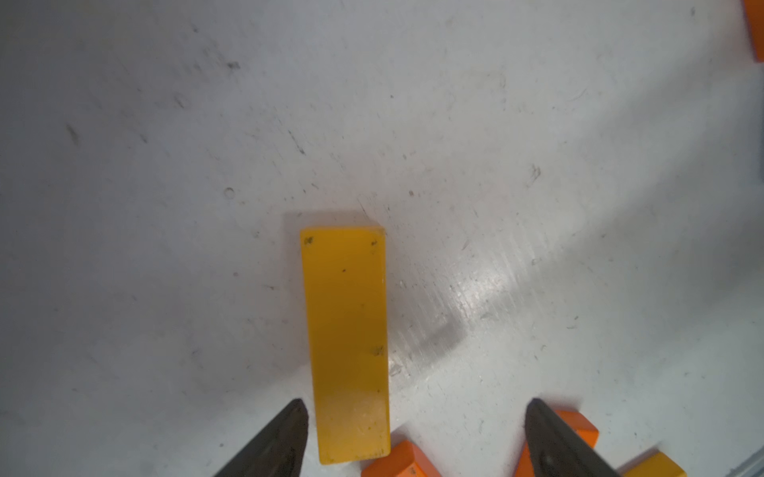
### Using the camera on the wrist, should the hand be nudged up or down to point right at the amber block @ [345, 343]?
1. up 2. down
1

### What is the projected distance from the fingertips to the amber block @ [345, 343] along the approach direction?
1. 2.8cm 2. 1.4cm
2

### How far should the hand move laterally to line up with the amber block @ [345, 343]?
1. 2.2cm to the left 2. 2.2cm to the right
1

